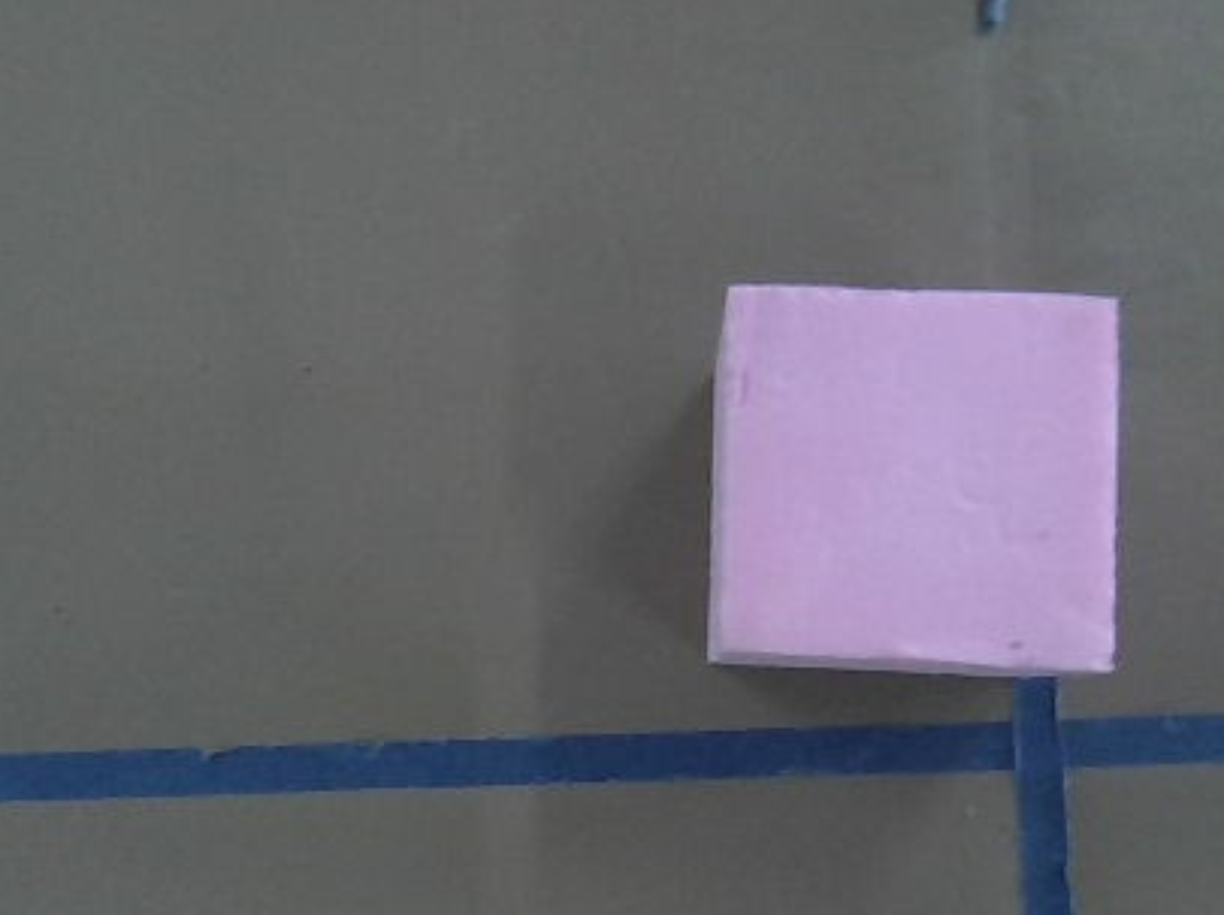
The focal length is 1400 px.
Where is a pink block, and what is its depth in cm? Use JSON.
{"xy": [911, 439], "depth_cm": 22.3}
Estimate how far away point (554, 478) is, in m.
0.283
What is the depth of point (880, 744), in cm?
28.0
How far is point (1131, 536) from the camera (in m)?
0.280
